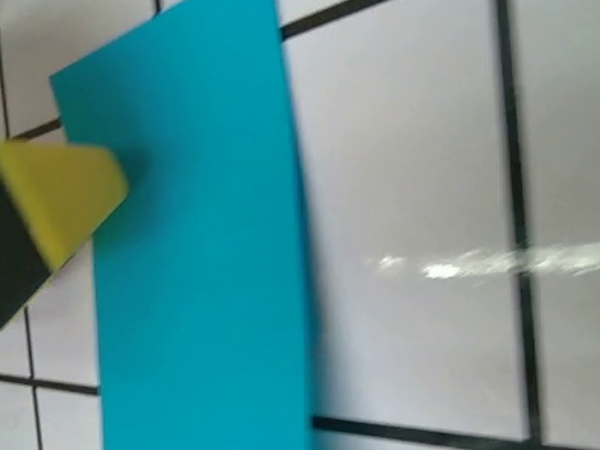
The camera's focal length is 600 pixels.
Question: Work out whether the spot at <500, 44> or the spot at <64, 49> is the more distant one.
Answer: The spot at <64, 49> is the more distant one.

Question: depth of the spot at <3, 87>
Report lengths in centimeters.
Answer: Somewhere near 24.4 centimeters.

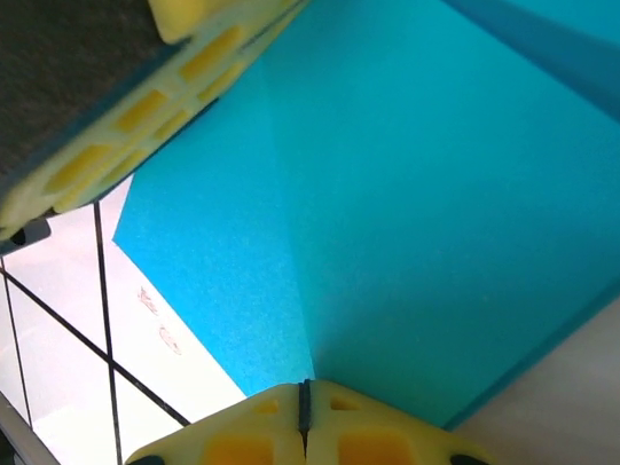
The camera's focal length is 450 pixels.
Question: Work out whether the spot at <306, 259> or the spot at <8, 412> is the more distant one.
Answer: The spot at <8, 412> is the more distant one.

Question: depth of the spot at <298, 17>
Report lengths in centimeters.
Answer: Somewhere near 7.7 centimeters.

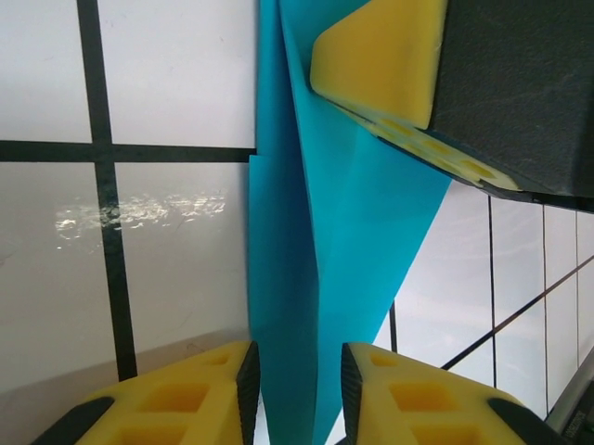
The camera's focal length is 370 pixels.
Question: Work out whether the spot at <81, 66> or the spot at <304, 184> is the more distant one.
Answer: The spot at <304, 184> is the more distant one.

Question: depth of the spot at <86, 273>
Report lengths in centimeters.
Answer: Somewhere near 7.5 centimeters.

